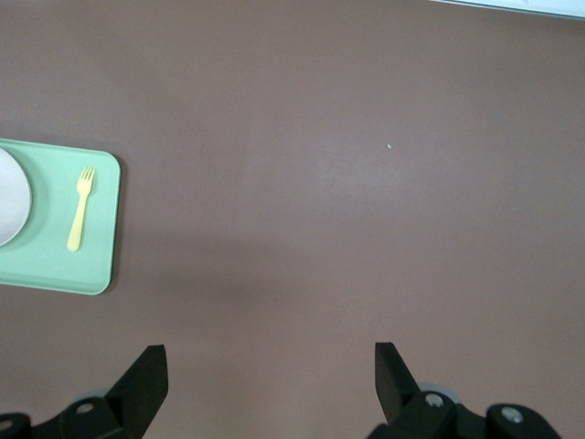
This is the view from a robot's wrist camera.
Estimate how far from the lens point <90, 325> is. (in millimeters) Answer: approx. 668 mm
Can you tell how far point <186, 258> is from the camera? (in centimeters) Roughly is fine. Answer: approx. 66 cm
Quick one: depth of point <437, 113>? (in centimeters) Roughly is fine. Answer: approx. 63 cm
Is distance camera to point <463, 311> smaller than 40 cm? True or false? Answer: false
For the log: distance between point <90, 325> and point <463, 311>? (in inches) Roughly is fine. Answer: approx. 28 in
